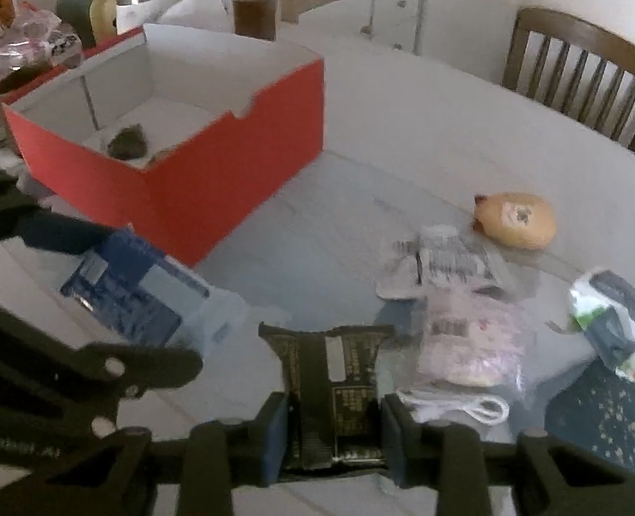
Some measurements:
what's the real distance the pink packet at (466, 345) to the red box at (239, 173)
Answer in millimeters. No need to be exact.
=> About 218 millimeters
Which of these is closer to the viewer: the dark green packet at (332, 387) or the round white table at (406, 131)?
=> The dark green packet
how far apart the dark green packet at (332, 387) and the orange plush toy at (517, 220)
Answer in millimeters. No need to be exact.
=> About 266 millimeters
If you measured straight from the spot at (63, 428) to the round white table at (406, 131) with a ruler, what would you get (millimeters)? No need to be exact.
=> About 468 millimeters
